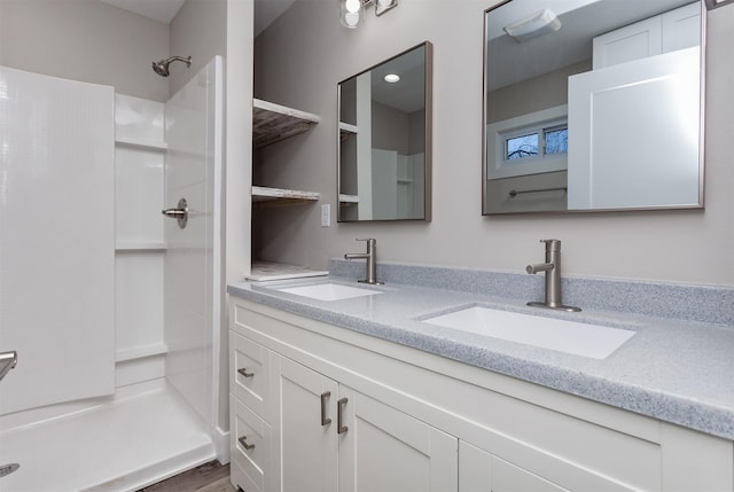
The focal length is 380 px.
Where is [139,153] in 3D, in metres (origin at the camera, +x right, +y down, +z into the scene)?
(-1.39, -0.57, 2.35)

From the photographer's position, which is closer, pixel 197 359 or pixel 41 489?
pixel 41 489

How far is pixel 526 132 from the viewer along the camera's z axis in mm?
1200

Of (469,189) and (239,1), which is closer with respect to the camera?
(469,189)

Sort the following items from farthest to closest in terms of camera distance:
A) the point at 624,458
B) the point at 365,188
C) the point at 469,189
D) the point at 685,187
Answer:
the point at 365,188 → the point at 469,189 → the point at 685,187 → the point at 624,458

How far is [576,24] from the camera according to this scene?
3.60 feet

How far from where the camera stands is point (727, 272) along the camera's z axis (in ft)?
2.88

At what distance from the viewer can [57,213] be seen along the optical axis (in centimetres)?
200

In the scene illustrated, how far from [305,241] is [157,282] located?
1.09m

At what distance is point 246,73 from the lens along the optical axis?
5.85ft

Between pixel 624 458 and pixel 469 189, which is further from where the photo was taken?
pixel 469 189

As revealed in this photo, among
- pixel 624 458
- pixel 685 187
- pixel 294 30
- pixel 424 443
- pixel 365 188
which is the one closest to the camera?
pixel 624 458

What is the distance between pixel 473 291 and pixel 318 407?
24.5 inches

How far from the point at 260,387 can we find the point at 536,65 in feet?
4.54

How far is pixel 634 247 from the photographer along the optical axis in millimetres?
1010

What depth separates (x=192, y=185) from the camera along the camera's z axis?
2.00 m

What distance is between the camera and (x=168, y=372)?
243 centimetres

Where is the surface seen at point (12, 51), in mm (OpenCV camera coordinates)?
(-1951, -1071, 2115)

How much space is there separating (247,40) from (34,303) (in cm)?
169

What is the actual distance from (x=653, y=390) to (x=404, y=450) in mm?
504

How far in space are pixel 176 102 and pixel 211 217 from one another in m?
0.91

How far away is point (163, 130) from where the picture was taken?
2.46m

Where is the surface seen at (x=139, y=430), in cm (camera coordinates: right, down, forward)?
(-114, 92, 192)
